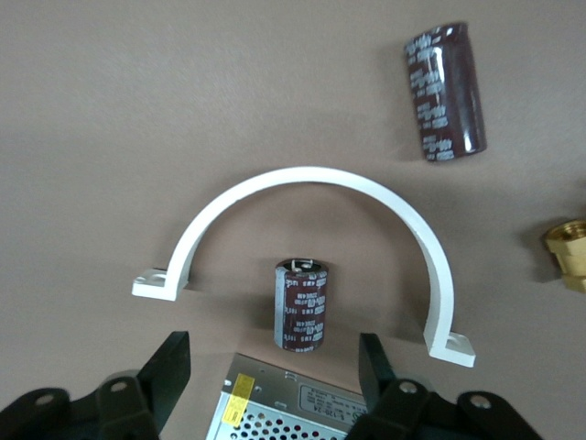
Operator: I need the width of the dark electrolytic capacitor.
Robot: Approximately 2.8 cm.
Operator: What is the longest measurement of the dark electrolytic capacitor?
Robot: Estimated 5.2 cm.
